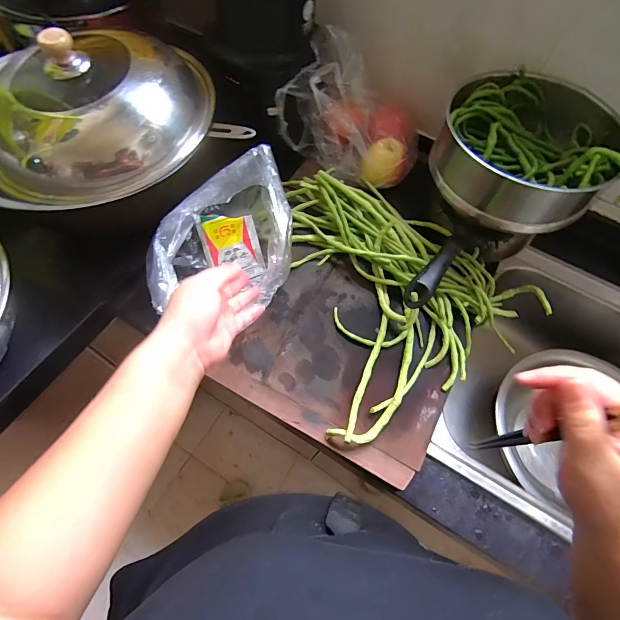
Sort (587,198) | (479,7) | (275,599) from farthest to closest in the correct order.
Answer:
(479,7) > (587,198) > (275,599)

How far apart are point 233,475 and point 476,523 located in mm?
910

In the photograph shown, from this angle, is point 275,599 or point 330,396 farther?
point 330,396

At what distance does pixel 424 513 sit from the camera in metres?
0.465

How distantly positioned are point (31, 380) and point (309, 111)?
1.996ft

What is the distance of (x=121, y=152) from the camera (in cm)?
51.3

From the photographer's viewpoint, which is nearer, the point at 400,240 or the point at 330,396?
the point at 330,396

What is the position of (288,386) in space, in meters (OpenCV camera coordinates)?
(-0.029, 0.104, 0.497)

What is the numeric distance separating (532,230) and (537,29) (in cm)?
28.9

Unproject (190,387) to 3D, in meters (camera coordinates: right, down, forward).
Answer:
(-0.100, 0.065, 0.308)

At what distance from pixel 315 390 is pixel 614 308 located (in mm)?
554

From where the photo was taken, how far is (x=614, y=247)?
671 mm

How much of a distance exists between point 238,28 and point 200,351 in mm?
560

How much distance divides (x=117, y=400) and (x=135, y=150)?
390 mm

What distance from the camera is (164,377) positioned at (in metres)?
0.290

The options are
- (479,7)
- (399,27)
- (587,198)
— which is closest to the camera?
(587,198)

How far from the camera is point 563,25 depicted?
1.666 ft

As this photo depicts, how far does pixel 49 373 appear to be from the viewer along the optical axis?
548 millimetres

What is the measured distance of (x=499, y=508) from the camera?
47.1cm

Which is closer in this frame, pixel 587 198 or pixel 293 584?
pixel 293 584

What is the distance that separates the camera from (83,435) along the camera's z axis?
26.5 cm

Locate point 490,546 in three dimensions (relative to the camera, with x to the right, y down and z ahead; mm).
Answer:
(224, 292, 453)

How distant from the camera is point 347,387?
0.501 m
